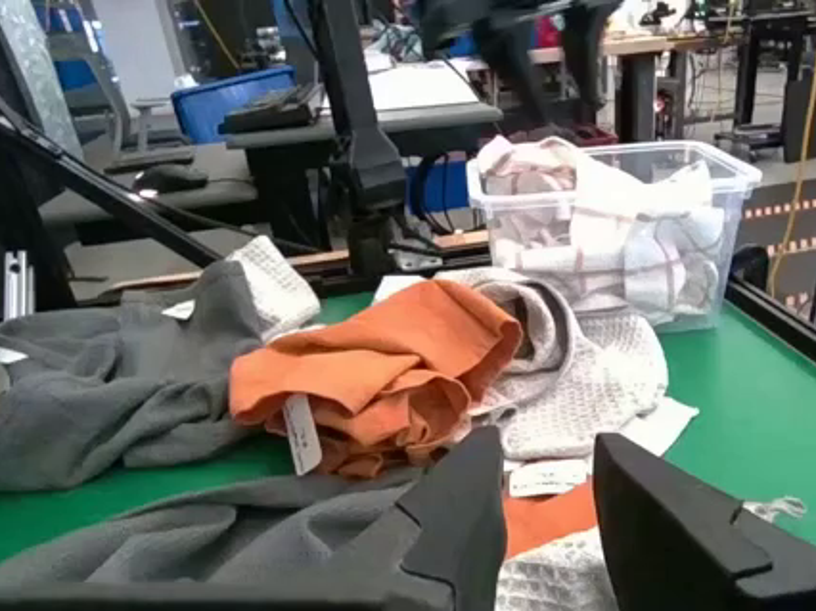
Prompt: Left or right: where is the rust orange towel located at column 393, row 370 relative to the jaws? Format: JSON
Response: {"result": "left"}

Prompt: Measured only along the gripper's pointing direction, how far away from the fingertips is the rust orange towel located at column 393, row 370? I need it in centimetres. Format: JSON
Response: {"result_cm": 28.9}

